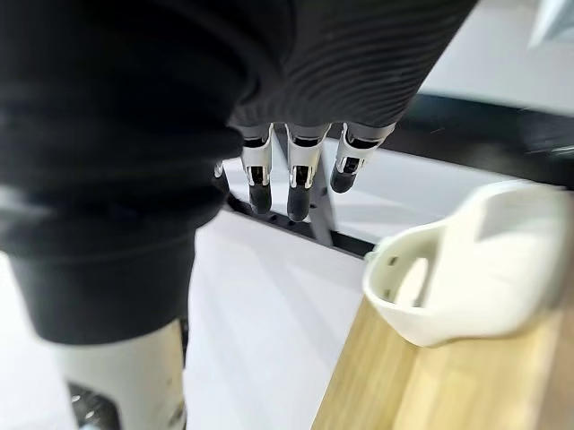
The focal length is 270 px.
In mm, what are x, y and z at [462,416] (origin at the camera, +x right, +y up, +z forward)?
(114, -118, 167)

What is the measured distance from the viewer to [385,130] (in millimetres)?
116

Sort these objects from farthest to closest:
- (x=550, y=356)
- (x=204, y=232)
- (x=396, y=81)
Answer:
(x=204, y=232), (x=550, y=356), (x=396, y=81)

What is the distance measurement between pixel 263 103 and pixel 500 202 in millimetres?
127

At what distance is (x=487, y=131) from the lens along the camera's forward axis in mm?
144

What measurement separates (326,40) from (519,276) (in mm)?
129

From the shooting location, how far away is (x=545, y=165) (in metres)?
0.119

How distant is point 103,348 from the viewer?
1.95 inches

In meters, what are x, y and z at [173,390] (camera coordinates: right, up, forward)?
(-0.025, -0.039, 0.065)

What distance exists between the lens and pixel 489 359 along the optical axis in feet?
0.466

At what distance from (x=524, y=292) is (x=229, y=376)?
0.400m

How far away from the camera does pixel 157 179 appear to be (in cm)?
5.0

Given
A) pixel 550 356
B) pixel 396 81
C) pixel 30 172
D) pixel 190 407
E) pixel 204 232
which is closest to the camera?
pixel 30 172

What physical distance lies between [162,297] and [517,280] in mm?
141

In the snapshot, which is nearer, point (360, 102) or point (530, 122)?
point (360, 102)

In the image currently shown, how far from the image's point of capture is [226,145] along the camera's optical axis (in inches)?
2.21

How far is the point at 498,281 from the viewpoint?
0.123 m

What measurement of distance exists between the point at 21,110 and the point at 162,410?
64 millimetres

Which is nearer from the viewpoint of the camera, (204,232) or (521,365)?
(521,365)

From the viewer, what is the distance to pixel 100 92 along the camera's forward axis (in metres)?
0.038

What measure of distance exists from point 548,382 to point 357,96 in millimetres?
157

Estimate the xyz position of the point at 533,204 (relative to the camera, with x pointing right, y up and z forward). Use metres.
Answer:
(0.107, 0.009, 0.113)

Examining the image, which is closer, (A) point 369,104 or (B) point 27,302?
(B) point 27,302
